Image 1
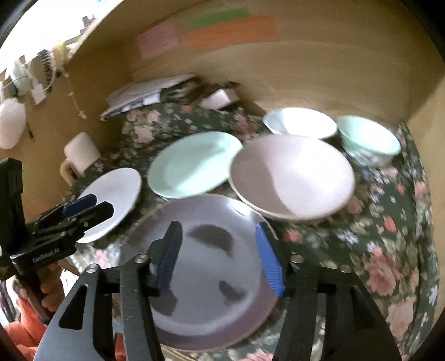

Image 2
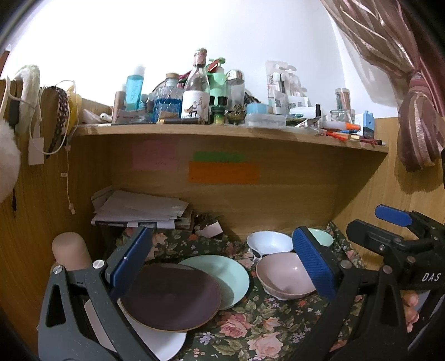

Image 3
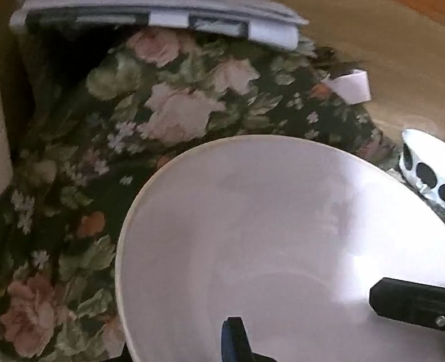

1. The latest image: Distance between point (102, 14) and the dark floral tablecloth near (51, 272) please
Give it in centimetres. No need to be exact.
18cm
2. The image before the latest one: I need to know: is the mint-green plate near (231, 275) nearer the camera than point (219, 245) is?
yes
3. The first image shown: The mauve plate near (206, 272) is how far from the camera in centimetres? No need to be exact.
17cm
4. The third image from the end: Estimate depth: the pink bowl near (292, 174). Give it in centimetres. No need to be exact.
24cm
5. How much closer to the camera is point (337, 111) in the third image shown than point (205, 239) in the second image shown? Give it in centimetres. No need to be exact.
9cm
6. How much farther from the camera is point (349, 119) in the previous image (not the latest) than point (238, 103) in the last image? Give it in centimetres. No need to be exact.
7cm
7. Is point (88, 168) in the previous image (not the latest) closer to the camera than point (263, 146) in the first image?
no
